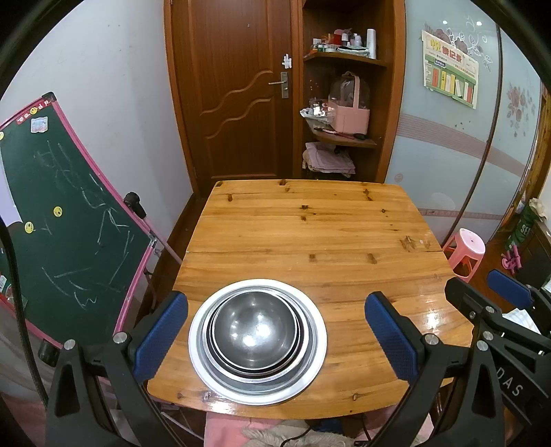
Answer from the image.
- Out of pixel (139, 94) and pixel (444, 326), which one is the farther away? Reply in plain English.
- pixel (139, 94)
- How far is pixel (151, 199) from where the picture was taken? Reply in plain English.
- Roughly 44.3 in from the viewpoint.
- In this picture, how far from the camera is pixel (415, 129)? Reply in plain English.
- About 29.3 in from the camera.
